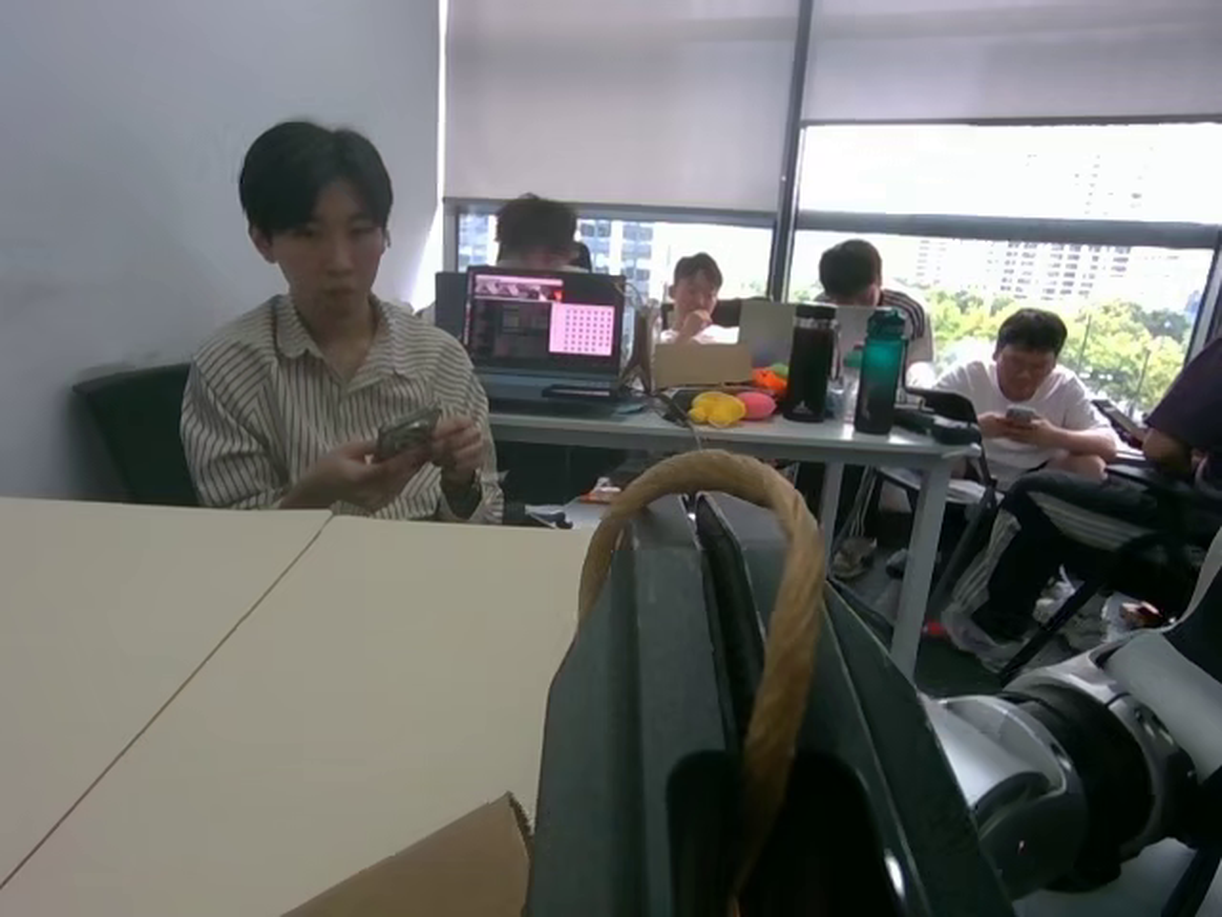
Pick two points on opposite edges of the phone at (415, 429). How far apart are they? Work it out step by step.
Real size ≈ 7.3 cm
Edge pixels: (377, 443), (436, 422)
Size in pixels = √((436 − 377)² + (443 − 422)²) = 63 px
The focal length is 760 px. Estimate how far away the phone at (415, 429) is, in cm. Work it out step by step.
Distance from the camera = focal length × real size ÷ size in pixels = 760 × 7.3 ÷ 63 = 88.1 cm
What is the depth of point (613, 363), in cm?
132.5
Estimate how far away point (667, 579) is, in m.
0.07
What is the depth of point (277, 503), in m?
0.94
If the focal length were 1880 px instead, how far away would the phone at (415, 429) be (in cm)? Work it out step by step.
Distance from the camera = focal length × real size ÷ size in pixels = 1880 × 7.3 ÷ 63 = 217.8 cm
